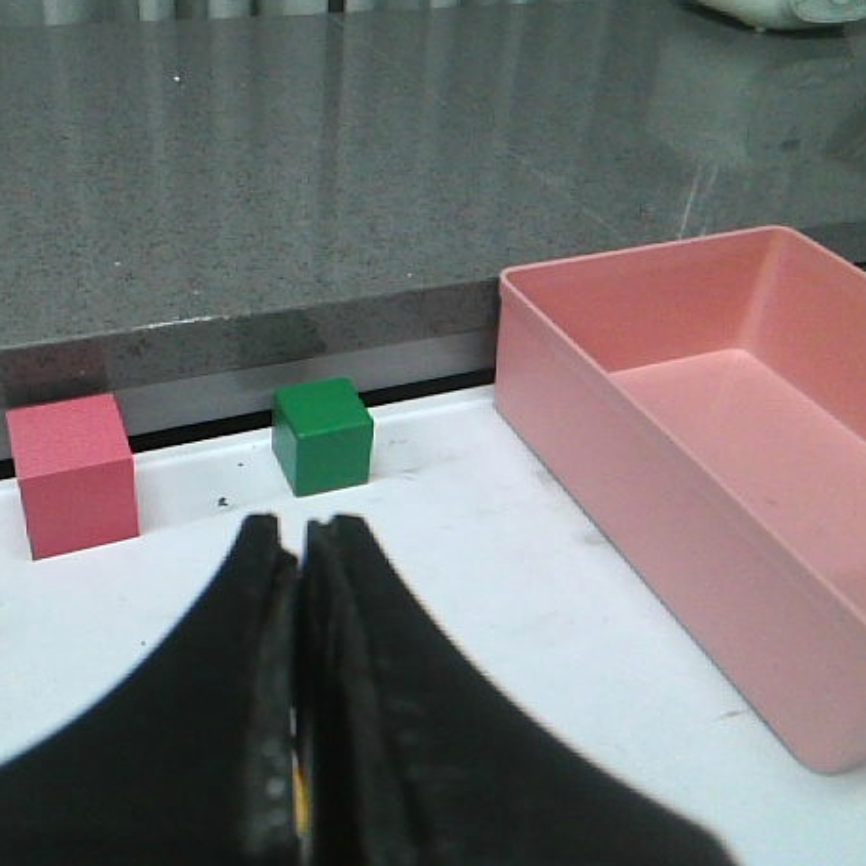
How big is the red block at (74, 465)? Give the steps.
Real span ≈ 8.3 cm
Opposite edges: (62, 402), (90, 547)
Span in pixels = sqrt((90 - 62)^2 + (547 - 402)^2) = 148 px
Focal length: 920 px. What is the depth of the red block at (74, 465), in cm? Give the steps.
Depth = focal length * real span / span in pixels = 920 * 8.3 / 148 = 51.6 cm
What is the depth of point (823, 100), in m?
0.935
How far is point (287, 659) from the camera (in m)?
0.094
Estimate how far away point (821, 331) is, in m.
0.651
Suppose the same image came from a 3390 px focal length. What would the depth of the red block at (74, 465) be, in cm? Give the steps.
Depth = focal length * real span / span in pixels = 3390 * 8.3 / 148 = 190.1 cm
